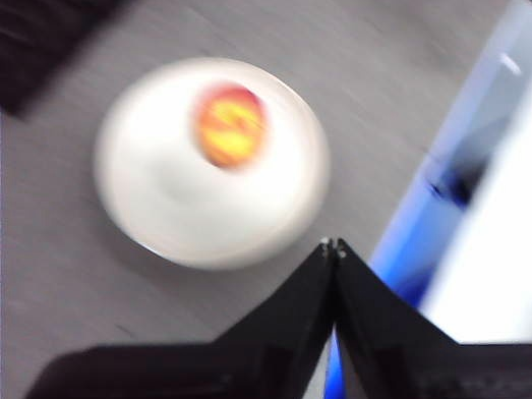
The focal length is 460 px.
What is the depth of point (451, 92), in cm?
49.8
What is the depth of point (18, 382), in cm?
37.4
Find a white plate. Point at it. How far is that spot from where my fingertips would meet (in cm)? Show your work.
Where the fingertips would meet: at (336, 272), depth ≈ 12.3 cm
White plate: at (212, 163), depth ≈ 45.4 cm
Ahead = object depth − fingertip depth = 45.4 − 12.3 = 33.1 cm
Right of the fingertips ≈ -12.0 cm
Down from the fingertips ≈ -2.8 cm
Total distance = √(ahead² + right² + down²) = √(33.1² + (-12.0)² + (-2.8)²) = 35.3 cm
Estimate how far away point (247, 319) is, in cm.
8.7
